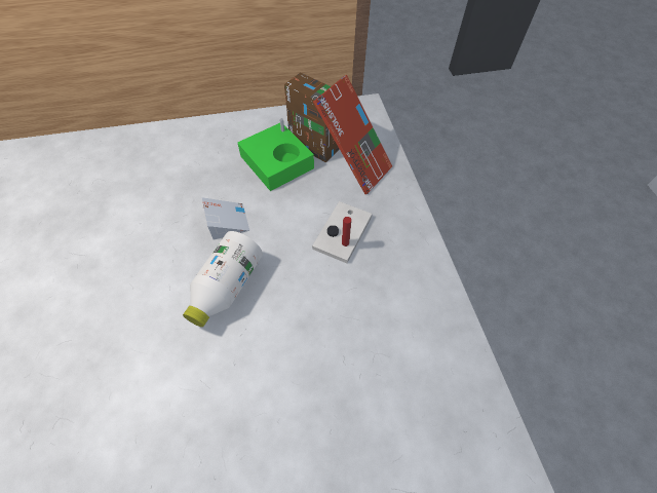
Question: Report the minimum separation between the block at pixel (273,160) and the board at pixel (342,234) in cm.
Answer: 9.0

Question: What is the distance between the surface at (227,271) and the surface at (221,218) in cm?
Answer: 12.0

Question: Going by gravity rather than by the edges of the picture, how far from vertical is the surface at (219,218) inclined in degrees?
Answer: 58

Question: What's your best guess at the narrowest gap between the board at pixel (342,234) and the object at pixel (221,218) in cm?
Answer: 10.3

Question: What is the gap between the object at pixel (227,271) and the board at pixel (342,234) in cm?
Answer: 7.5

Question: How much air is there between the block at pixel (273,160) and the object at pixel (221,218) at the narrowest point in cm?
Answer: 5.0

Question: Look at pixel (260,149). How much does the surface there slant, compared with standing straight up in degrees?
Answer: 90

